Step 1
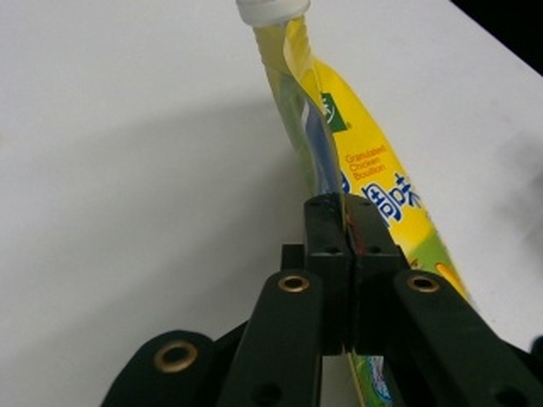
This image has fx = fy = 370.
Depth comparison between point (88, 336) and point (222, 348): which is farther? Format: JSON {"answer": "point (88, 336)"}
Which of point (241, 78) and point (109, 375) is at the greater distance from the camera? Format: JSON {"answer": "point (241, 78)"}
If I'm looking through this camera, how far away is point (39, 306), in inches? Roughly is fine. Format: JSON {"answer_in": 6}
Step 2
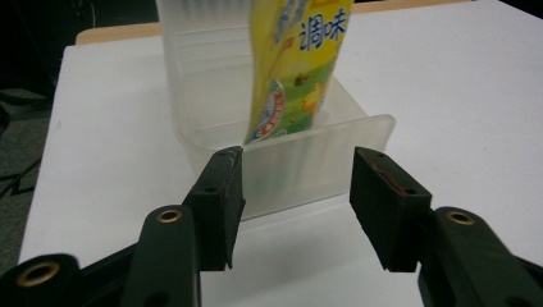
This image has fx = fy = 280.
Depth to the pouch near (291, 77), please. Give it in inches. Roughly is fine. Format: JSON {"answer_in": 7}
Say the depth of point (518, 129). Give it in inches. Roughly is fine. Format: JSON {"answer_in": 12}
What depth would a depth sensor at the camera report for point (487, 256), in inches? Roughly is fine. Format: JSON {"answer_in": 2}
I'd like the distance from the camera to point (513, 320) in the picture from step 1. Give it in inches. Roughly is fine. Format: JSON {"answer_in": 8}
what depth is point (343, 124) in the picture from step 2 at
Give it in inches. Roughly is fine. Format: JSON {"answer_in": 6}
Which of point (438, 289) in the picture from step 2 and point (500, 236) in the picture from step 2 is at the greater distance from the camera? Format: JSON {"answer": "point (500, 236) in the picture from step 2"}
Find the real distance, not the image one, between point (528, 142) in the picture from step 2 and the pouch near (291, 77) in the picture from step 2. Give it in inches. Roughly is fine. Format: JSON {"answer_in": 11}
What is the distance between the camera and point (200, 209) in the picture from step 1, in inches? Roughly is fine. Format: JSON {"answer_in": 8}
